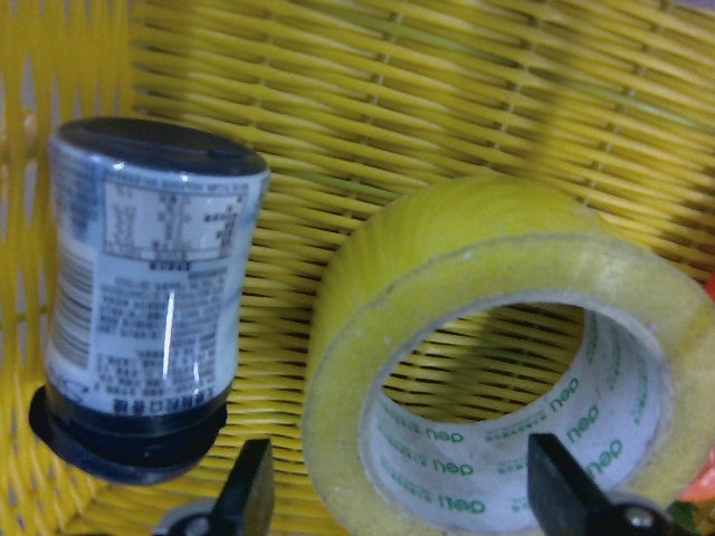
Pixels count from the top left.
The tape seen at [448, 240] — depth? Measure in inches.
4.7 in

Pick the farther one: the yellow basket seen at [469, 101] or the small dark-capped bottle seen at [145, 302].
the yellow basket

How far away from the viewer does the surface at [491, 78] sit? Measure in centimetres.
14.6 cm

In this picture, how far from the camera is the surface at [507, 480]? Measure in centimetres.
17.0 cm

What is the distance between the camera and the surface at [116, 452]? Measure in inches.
5.0 in

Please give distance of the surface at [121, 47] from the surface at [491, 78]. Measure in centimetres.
10.1 cm

